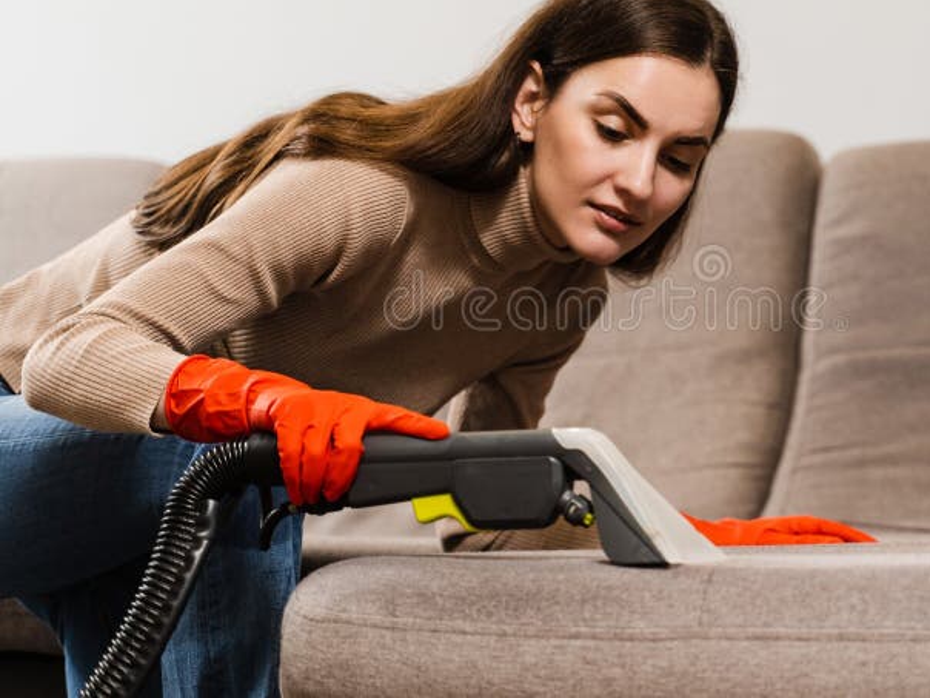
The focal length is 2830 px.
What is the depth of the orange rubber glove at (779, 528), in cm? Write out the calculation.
Edge pixels: (697, 531), (863, 531)
Physical size ≈ 16.7 cm
Apparent size = 863 − 697 = 166 px
Depth = focal length × physical size / apparent size = 2830 × 16.7 / 166 = 284.7 cm
